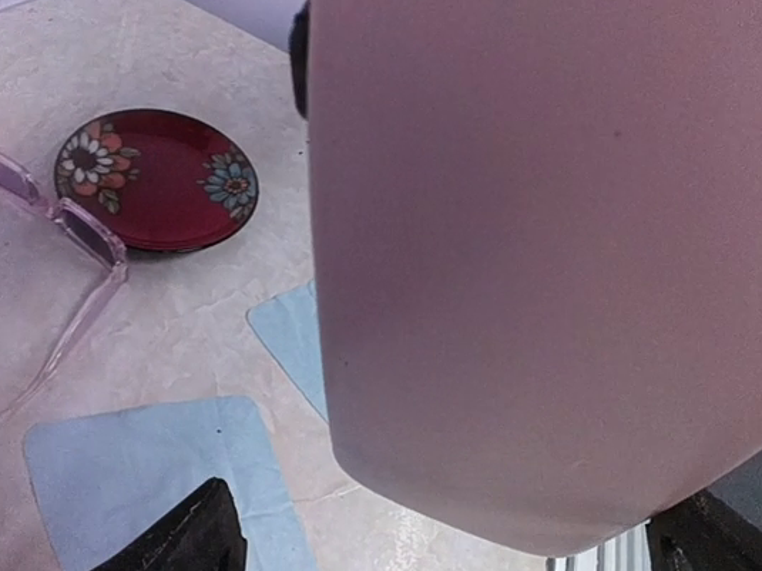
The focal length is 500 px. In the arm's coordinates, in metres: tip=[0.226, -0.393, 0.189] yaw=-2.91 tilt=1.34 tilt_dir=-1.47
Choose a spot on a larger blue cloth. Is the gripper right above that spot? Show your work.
Larger blue cloth: at (108, 472)
Spot straight below the gripper: (443, 507)
Gap right in the image ≈ -0.095 m
Gap up in the image ≈ 0.046 m
Image right, in the arm's axes = (cos(yaw), sin(yaw)) = (cos(-2.91), sin(-2.91)) = (-0.973, -0.230)
Image up, in the arm's axes = (-sin(yaw), cos(yaw)) = (0.230, -0.973)
Move = gap right × image right + gap up × image up = -0.095 × (-0.973, -0.230) + 0.046 × (0.230, -0.973) = (0.103, -0.023) m
Goal = tip + move = (0.226, -0.393) + (0.103, -0.023) = (0.329, -0.416) m
Distance to move = √(0.103² + (-0.023)²) = 0.106 m
Lined up (within 0.02 m)? 0.106 ≥ 0.02, so no
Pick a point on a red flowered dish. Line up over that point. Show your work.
Red flowered dish: at (158, 175)
Spot straight below the gripper: (443, 507)
Gap right in the image ≈ -0.151 m
Gap up in the image ≈ 0.264 m
Image right, in the arm's axes = (cos(yaw), sin(yaw)) = (cos(-2.91), sin(-2.91)) = (-0.973, -0.230)
Image up, in the arm's axes = (-sin(yaw), cos(yaw)) = (0.230, -0.973)
Move = gap right × image right + gap up × image up = -0.151 × (-0.973, -0.230) + 0.264 × (0.230, -0.973) = (0.208, -0.222) m
Goal = tip + move = (0.226, -0.393) + (0.208, -0.222) = (0.434, -0.615) m
Distance to move = √(0.208² + (-0.222)²) = 0.304 m
Already lined up (within 0.02 m)? 0.304 ≥ 0.02, so no
